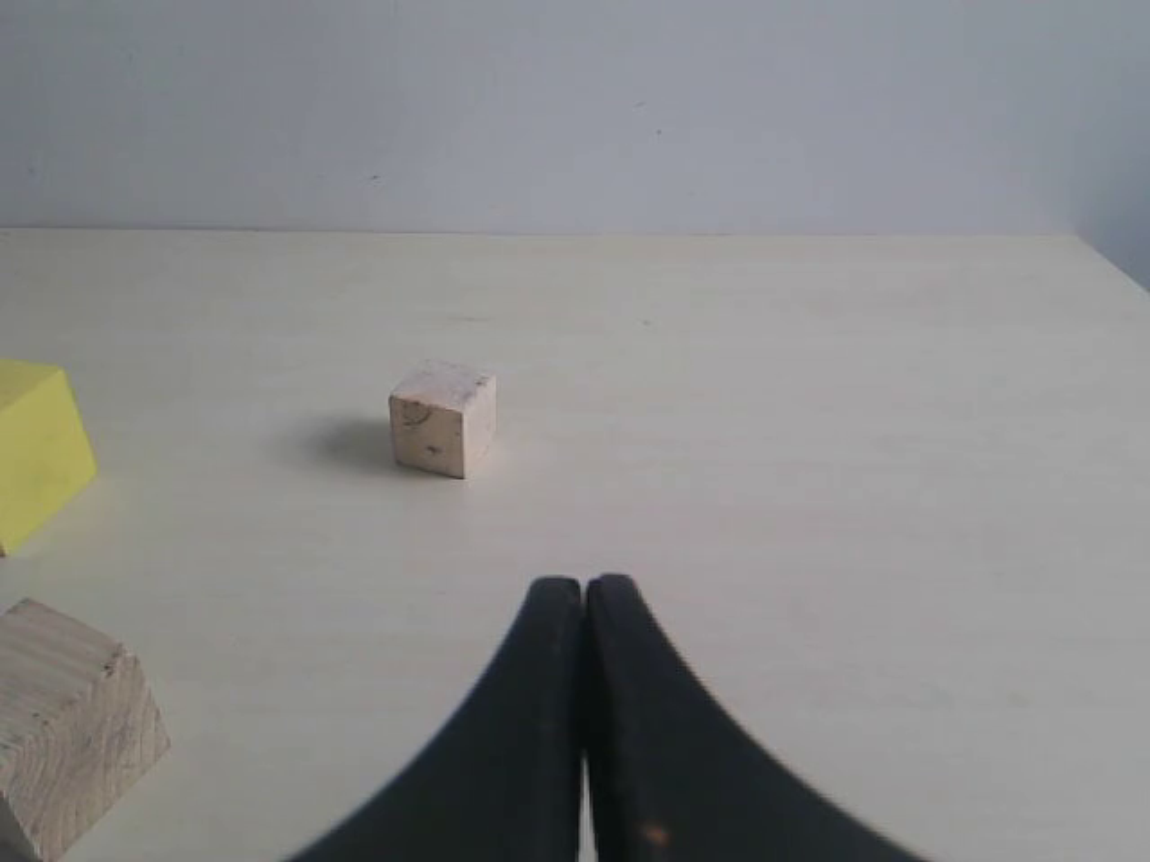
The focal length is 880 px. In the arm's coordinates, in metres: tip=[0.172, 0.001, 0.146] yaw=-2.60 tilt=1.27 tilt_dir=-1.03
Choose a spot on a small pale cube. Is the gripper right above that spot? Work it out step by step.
Small pale cube: at (441, 415)
Spot straight below the gripper: below the picture
Gap right in the picture ≈ -0.056 m
Gap up in the picture ≈ 0.252 m
Picture right, in the arm's axes = (cos(yaw), sin(yaw)) = (cos(-2.60), sin(-2.60)) = (-0.857, -0.516)
Picture up, in the arm's axes = (-sin(yaw), cos(yaw)) = (0.516, -0.857)
Move = gap right × picture right + gap up × picture up = -0.056 × (-0.857, -0.516) + 0.252 × (0.516, -0.857) = (0.178, -0.187) m
New position = tip + move = (0.172, 0.001) + (0.178, -0.187) = (0.350, -0.186) m
Distance to move = √(0.178² + (-0.187)²) = 0.258 m
Lined up (within 0.02 m)? 0.258 ≥ 0.02, so no
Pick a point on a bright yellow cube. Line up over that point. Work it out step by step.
Bright yellow cube: at (38, 448)
Spot straight below the gripper: below the picture
Gap right in the picture ≈ -0.229 m
Gap up in the picture ≈ 0.224 m
Picture right, in the arm's axes = (cos(yaw), sin(yaw)) = (cos(-2.60), sin(-2.60)) = (-0.857, -0.516)
Picture up, in the arm's axes = (-sin(yaw), cos(yaw)) = (0.516, -0.857)
Move = gap right × picture right + gap up × picture up = -0.229 × (-0.857, -0.516) + 0.224 × (0.516, -0.857) = (0.312, -0.074) m
New position = tip + move = (0.172, 0.001) + (0.312, -0.074) = (0.484, -0.073) m
Distance to move = √(0.312² + (-0.074)²) = 0.321 m
Lined up to begin with (within 0.02 m)? 0.321 ≥ 0.02, so no
